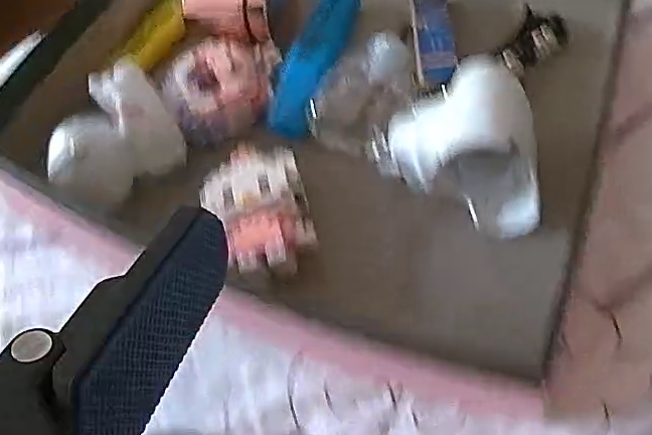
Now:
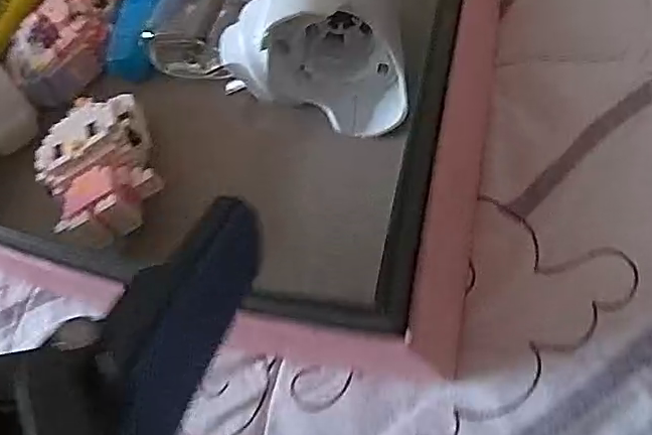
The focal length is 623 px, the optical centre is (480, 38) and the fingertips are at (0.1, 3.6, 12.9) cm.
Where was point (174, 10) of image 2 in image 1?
[333, 89]
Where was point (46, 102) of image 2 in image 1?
[198, 140]
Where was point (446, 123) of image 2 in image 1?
[588, 247]
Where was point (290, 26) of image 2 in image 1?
[471, 147]
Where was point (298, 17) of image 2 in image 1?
[482, 143]
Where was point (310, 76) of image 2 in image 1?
[460, 176]
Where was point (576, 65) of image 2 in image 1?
out of view
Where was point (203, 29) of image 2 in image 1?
[361, 113]
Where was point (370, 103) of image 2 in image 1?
[508, 209]
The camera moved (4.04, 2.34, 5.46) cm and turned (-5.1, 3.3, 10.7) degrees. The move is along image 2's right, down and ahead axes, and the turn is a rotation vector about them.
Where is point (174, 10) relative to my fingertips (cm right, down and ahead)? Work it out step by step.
Same point in image 1: (333, 89)
Lens distortion: too large to triangulate
Estimated depth ≈ 21.9 cm
Right of the camera ≈ -11.8 cm
Down from the camera ≈ -1.1 cm
Offset = (right, down, depth) − fingertips = (-11.8, -1.1, 21.9) − (0.1, 3.6, 12.9) = (-11.9, -4.7, 9.0) cm
Between the fingers? no
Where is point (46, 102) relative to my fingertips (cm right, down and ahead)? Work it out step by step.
Same point in image 1: (198, 140)
Lens distortion: too large to triangulate
Estimated depth ≈ 21.2 cm
Right of the camera ≈ -18.0 cm
Down from the camera ≈ 2.6 cm
Offset = (right, down, depth) − fingertips = (-18.0, 2.6, 21.2) − (0.1, 3.6, 12.9) = (-18.1, -1.0, 8.3) cm
Between the fingers? no
